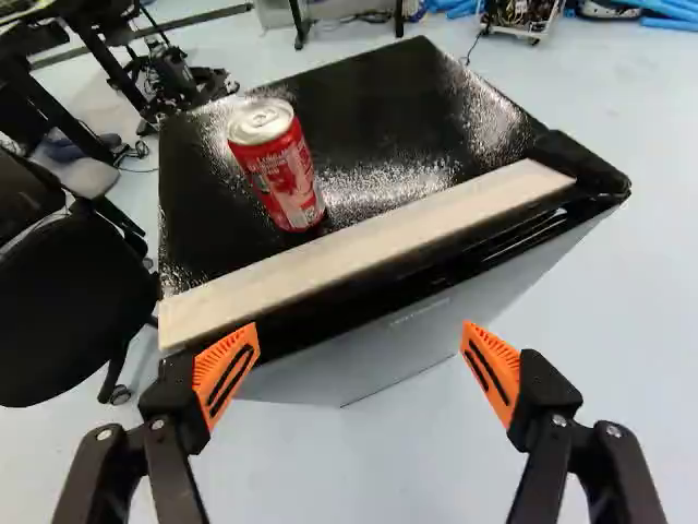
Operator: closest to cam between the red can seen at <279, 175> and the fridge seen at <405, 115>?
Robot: the red can
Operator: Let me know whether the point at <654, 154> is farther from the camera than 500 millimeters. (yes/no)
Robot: yes
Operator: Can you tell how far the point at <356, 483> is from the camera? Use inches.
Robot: 31.5 inches
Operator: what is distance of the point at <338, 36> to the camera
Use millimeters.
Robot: 2405 millimeters
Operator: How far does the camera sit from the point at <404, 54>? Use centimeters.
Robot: 43.0 centimeters
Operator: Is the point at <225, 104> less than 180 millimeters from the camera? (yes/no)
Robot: no
